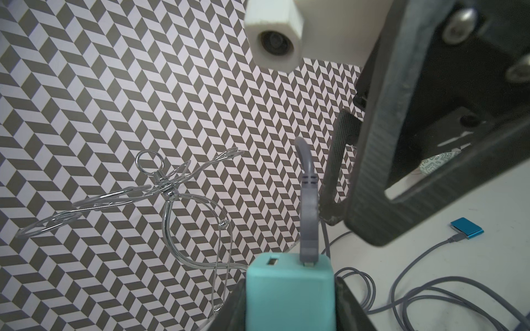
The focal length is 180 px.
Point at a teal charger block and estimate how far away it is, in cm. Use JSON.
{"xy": [289, 290], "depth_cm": 7.4}
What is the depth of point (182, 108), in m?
0.413
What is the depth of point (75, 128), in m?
0.339
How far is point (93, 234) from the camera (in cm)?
36.1
